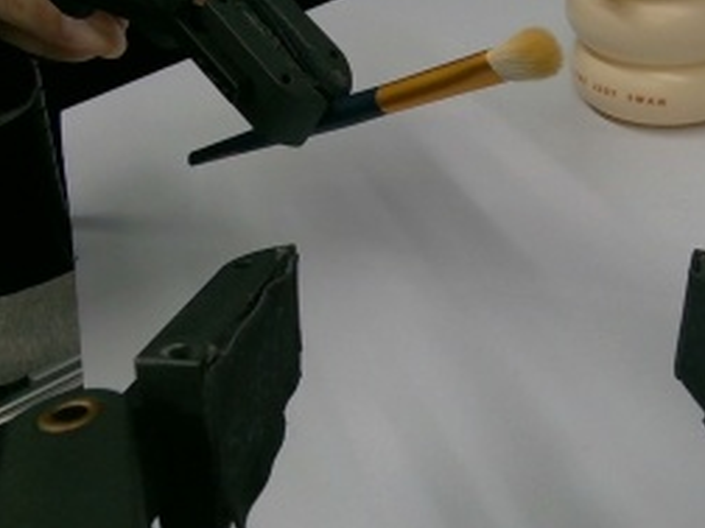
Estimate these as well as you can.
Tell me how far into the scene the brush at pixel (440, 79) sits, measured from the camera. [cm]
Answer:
Depth: 13.3 centimeters.
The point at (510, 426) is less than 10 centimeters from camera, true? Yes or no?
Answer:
No.
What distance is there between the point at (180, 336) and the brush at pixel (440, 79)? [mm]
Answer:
approx 87 millimeters
